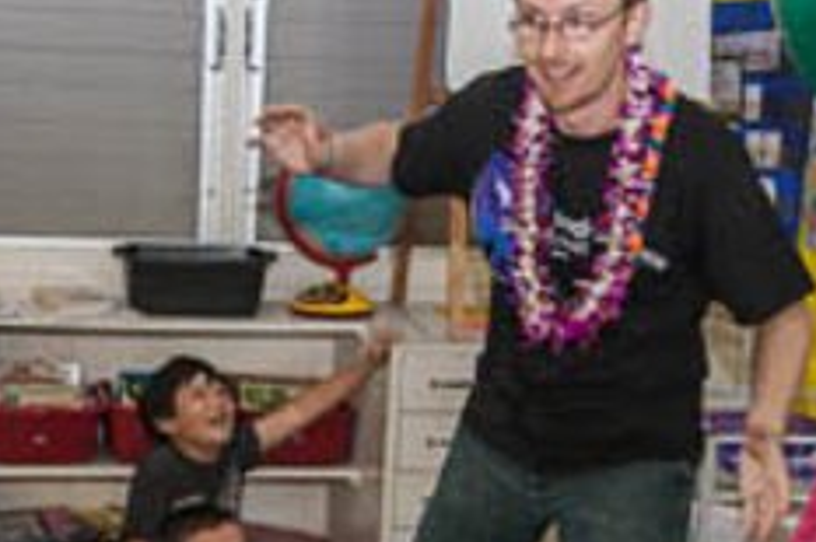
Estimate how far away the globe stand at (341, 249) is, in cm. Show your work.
Edges: (337, 180), (337, 319)
Actual size: about 30.9 cm
Size in pixels = 319 - 180 = 139 px
Focal length: about 1910 px
Distance = focal length * actual size / size in pixels = 1910 * 30.9 / 139 = 424.6 cm
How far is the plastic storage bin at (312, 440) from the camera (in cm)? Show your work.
Edges: (263, 464), (358, 408)
Actual size: about 25.4 cm
Size in pixels = sqrt((358 - 263)^2 + (464 - 408)^2) = 110 px
Distance = focal length * actual size / size in pixels = 1910 * 25.4 / 110 = 441.0 cm
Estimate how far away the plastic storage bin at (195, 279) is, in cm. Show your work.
Edges: (113, 254), (274, 259)
Actual size: about 35.7 cm
Size in pixels = sqrt((274 - 113)^2 + (259 - 254)^2) = 161 px
Distance = focal length * actual size / size in pixels = 1910 * 35.7 / 161 = 423.5 cm
